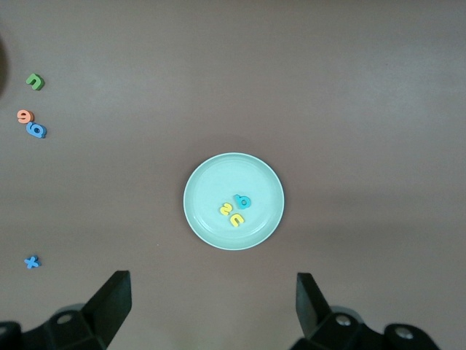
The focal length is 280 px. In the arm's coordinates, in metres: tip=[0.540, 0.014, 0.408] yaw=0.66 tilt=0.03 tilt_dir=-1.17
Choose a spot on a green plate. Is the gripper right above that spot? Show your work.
Green plate: pixel (219, 183)
Where the gripper would land: (228, 177)
Gap right in the image ≈ -0.018 m
Gap up in the image ≈ -0.012 m
Image right, in the arm's axes = (cos(yaw), sin(yaw)) = (cos(0.66), sin(0.66)) = (0.790, 0.613)
Image up, in the arm's axes = (-sin(yaw), cos(yaw)) = (-0.613, 0.790)
Move = gap right × image right + gap up × image up = -0.018 × (0.790, 0.613) + (-0.012) × (-0.613, 0.790) = (-0.007, -0.021) m
New position = tip + move = (0.540, 0.014) + (-0.007, -0.021) = (0.533, -0.007) m
Distance to move = √((-0.007)² + (-0.021)²) = 0.022 m
Lined up (within 0.02 m)? 0.022 ≥ 0.02, so no
